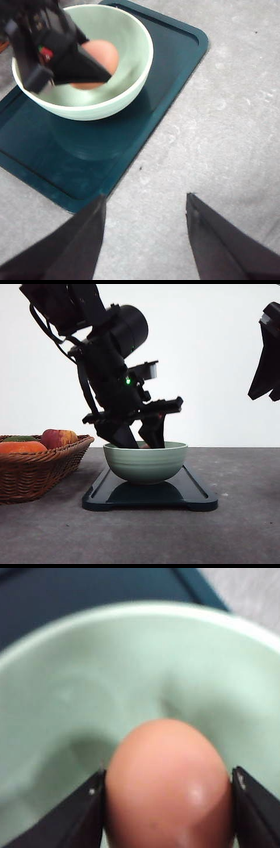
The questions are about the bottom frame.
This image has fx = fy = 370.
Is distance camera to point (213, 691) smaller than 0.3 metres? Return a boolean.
true
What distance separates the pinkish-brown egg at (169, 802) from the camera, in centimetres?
10.1 centimetres
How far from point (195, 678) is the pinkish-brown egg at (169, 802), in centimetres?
5.8 centimetres
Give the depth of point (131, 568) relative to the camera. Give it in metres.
0.185 metres
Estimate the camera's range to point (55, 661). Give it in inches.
4.8 inches
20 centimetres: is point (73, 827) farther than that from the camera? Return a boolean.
false
